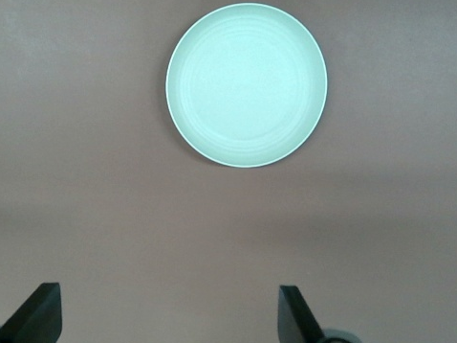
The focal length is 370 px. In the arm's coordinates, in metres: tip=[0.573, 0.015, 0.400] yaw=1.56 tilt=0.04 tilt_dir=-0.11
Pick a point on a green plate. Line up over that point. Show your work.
Green plate: at (247, 80)
Where the gripper would land: (188, 156)
Gap right in the picture ≈ 0.085 m
Gap up in the picture ≈ 0.111 m
Picture right, in the arm's axes = (cos(yaw), sin(yaw)) = (cos(1.56), sin(1.56)) = (0.011, 1.000)
Picture up, in the arm's axes = (-sin(yaw), cos(yaw)) = (-1.000, 0.011)
Move = gap right × picture right + gap up × picture up = 0.085 × (0.011, 1.000) + 0.111 × (-1.000, 0.011) = (-0.110, 0.086) m
Goal = tip + move = (0.573, 0.015) + (-0.110, 0.086) = (0.463, 0.101) m
Length of the move = √((-0.110)² + 0.086²) = 0.140 m
Lined up before the move (within 0.02 m)? 0.140 ≥ 0.02, so no
